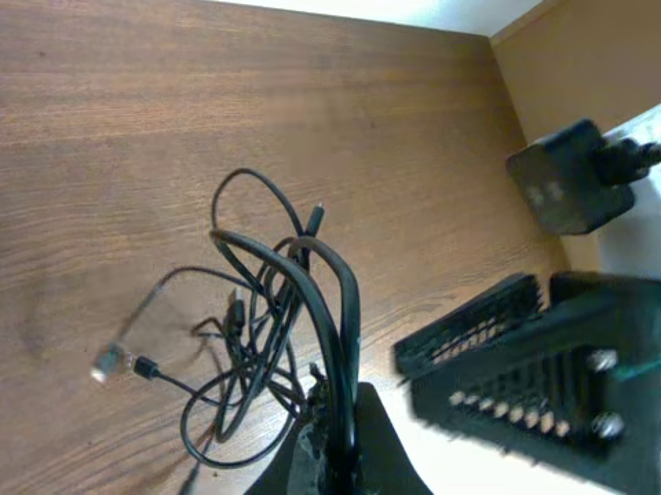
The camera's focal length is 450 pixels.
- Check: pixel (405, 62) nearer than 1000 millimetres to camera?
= Yes.
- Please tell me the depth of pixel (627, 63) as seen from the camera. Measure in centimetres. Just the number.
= 71.5
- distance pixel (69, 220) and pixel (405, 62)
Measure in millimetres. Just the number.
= 531
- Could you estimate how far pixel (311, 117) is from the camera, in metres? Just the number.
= 0.548
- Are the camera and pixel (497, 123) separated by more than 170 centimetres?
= No.
